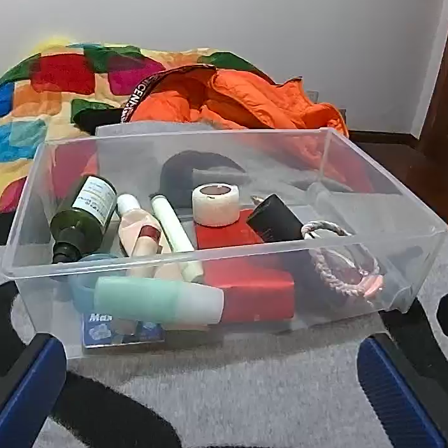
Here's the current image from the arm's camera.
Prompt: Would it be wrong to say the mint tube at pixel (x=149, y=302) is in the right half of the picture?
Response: yes

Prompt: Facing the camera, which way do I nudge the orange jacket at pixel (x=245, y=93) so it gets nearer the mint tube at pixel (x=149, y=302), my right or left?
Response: right

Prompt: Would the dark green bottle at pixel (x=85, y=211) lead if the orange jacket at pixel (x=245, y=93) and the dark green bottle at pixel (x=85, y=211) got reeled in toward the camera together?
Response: yes

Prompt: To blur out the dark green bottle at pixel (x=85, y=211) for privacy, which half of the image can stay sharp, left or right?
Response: right

